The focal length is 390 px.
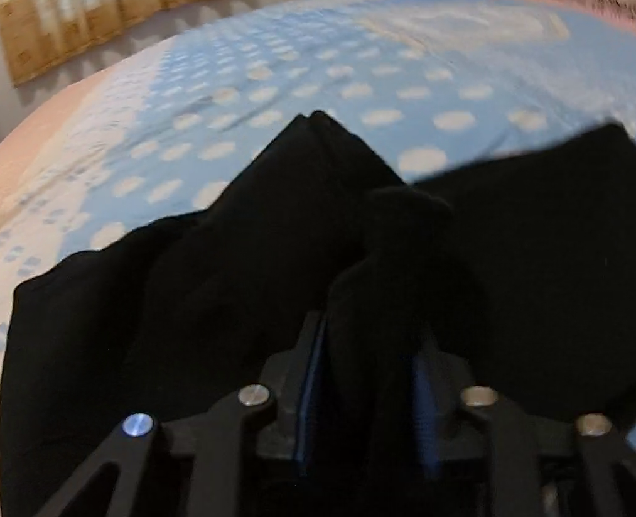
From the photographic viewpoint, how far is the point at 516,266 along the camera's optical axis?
5.23 inches

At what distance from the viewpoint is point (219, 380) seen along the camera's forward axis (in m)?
0.120

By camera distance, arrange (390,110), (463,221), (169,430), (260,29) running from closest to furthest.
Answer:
(169,430) < (463,221) < (390,110) < (260,29)

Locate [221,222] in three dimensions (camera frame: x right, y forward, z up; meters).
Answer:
(-0.039, 0.153, 0.014)

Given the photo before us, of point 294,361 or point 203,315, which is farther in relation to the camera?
point 203,315

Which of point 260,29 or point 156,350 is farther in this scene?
point 260,29

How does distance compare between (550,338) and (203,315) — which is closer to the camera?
(550,338)

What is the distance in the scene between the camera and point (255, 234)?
0.142m

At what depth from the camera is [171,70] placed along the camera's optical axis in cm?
61.6

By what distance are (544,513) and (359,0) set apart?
3.341 feet

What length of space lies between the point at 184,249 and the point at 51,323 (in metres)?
0.071

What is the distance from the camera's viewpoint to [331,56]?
16.61 inches

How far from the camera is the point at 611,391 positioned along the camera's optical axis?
0.304ft

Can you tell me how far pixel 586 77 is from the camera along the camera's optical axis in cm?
25.9

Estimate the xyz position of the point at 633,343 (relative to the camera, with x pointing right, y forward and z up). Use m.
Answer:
(0.109, 0.099, -0.033)

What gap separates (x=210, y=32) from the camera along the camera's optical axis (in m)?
0.918

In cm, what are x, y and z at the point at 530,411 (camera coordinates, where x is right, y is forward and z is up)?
(6.5, 10.1, -5.0)

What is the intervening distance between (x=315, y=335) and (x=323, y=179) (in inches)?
2.31

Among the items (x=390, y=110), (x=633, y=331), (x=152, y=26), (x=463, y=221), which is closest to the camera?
(x=633, y=331)

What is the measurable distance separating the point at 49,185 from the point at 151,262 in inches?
12.15

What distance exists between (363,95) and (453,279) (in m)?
0.236

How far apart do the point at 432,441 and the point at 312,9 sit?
1.020m

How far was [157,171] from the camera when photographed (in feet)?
0.972
